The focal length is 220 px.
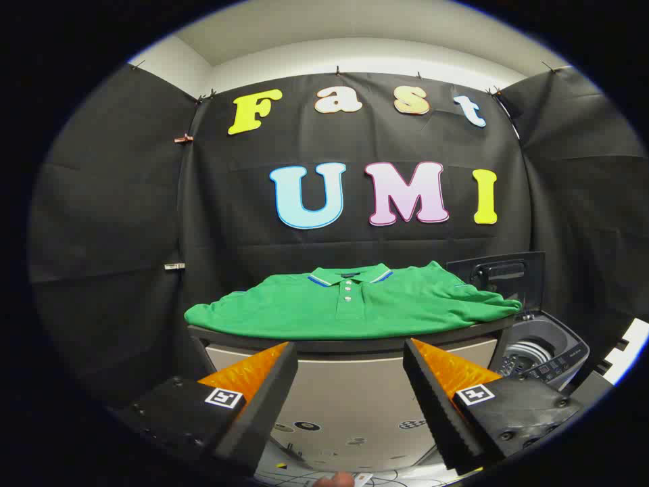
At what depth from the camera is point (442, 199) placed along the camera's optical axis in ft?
2.938

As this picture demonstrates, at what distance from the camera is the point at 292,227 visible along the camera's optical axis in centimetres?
94.4

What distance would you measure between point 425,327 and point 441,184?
0.935 meters

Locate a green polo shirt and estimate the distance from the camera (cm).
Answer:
(351, 304), 27.2 cm

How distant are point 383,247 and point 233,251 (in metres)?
0.675

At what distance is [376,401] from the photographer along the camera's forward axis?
0.184m

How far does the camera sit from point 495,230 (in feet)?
2.829

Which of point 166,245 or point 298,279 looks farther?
point 166,245

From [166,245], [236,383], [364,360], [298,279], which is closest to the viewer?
[236,383]

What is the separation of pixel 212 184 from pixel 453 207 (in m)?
1.146

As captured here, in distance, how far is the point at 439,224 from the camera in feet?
2.951

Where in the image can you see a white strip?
(629, 348)

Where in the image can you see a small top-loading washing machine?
[541,348]

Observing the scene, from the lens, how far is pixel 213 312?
0.262 m

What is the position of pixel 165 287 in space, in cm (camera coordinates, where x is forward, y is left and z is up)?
(83.8, 77.2, -22.2)

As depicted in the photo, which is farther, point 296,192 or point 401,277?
point 296,192

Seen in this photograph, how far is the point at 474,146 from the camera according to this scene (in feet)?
2.851

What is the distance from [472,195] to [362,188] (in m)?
0.553

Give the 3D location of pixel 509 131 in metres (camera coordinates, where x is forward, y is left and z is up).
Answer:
(0.834, -1.117, 0.845)

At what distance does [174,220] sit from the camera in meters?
0.924

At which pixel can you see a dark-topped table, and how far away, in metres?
(346,345), 0.192 metres
